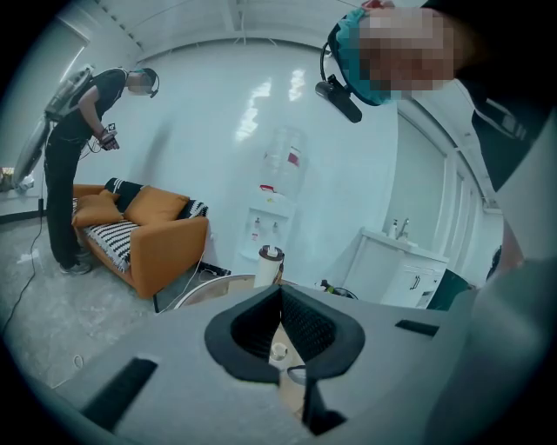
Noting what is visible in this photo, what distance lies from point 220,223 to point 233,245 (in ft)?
0.736

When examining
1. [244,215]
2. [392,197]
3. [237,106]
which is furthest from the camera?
[392,197]

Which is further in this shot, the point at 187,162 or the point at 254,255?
the point at 187,162

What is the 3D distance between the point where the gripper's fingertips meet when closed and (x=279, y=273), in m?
0.390

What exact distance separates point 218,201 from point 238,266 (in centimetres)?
58.7

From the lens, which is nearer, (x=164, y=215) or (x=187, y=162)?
(x=164, y=215)

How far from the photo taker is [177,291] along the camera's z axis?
29.88 inches

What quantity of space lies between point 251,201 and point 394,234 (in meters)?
1.381

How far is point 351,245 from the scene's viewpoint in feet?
3.731

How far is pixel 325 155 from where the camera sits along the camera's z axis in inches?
40.16

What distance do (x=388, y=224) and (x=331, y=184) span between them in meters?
0.771

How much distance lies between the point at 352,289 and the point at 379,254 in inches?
17.12

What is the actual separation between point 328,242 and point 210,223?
3.513 ft

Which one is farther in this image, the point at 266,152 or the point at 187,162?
the point at 187,162

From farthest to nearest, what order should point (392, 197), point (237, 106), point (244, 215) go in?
point (392, 197), point (237, 106), point (244, 215)

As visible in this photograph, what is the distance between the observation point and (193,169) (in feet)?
3.334

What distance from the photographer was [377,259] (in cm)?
88.9

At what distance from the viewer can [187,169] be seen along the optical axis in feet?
3.327

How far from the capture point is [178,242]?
0.709 m

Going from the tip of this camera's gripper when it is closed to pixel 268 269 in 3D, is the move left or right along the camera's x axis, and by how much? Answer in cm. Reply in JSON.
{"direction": "left", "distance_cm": 4.4}

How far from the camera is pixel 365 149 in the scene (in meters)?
1.010

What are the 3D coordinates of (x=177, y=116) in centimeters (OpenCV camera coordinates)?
(-104.1, -106.5, 92.4)

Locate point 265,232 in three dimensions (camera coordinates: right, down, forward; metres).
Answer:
(-0.084, 0.074, 0.796)

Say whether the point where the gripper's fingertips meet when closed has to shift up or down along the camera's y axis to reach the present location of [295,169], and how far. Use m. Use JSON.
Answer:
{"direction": "up", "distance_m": 0.391}

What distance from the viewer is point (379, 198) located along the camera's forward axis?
1.077 m

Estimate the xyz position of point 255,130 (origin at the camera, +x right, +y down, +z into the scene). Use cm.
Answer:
(-19.9, -76.7, 98.2)

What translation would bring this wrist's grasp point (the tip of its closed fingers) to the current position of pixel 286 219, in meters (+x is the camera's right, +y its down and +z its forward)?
(0.040, -0.059, 0.672)
